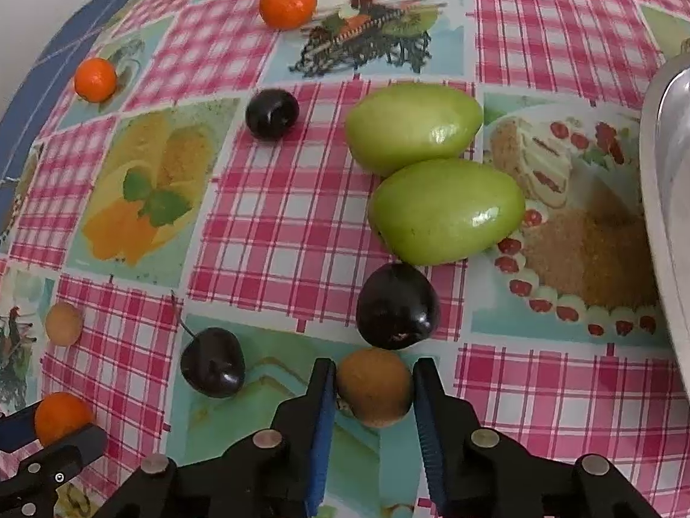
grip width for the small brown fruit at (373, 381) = 2.2 centimetres
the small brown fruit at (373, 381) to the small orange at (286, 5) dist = 21.2 centimetres
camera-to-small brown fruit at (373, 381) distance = 11.1 centimetres
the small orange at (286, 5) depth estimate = 17.6 centimetres
